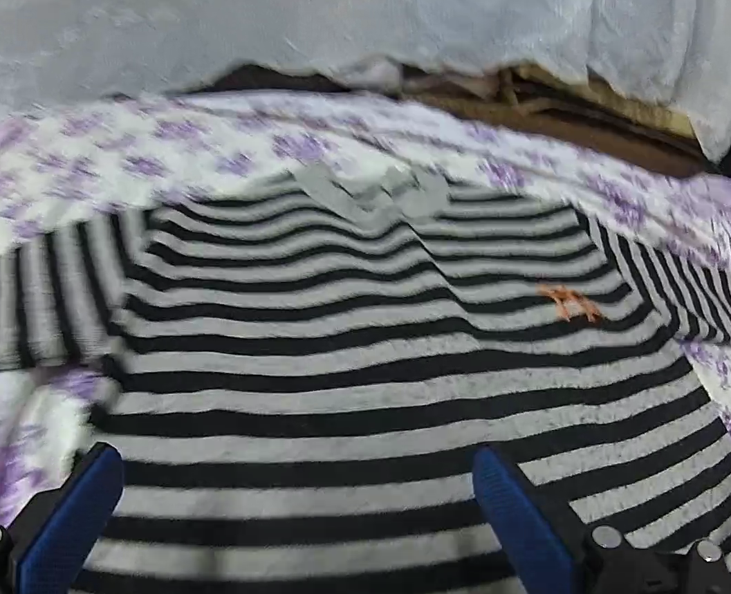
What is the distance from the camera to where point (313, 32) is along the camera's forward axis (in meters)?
0.571

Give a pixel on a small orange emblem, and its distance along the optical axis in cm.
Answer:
(569, 304), 29.9 cm

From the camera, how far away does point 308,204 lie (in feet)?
1.155

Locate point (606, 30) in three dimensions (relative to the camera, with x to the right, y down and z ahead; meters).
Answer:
(0.411, -0.434, 0.513)

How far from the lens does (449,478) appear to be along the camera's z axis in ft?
0.618

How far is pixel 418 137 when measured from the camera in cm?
47.4

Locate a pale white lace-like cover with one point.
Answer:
[234,0]

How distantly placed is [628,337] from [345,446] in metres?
0.237

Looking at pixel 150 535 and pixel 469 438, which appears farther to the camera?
pixel 469 438

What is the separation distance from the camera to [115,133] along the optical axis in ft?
1.445

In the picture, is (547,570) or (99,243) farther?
(99,243)

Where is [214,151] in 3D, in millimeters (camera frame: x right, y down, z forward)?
(-164, -167, 441)

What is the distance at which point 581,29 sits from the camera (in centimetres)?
50.3

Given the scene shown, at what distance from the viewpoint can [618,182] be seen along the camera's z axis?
1.531ft

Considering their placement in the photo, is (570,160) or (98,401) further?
(570,160)

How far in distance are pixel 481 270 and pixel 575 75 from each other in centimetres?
48.2

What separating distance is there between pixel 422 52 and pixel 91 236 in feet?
1.781

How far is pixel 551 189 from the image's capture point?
17.33 inches

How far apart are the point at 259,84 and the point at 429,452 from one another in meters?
0.620

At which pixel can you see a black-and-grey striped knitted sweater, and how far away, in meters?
(372, 401), 0.217 meters
